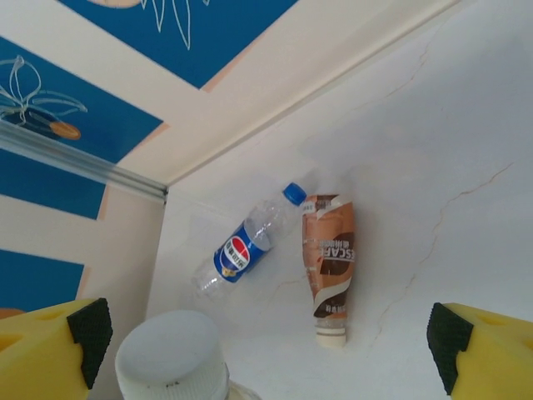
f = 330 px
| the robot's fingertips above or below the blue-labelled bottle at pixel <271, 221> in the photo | below |
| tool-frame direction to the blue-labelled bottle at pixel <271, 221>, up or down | down |
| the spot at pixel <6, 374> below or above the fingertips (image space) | below |
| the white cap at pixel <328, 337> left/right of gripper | right |
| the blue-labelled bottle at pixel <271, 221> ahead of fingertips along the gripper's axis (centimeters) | 32.6 |
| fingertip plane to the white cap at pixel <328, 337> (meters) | 0.171 |
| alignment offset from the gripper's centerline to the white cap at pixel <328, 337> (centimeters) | right: 6.3, down: 20.9 |
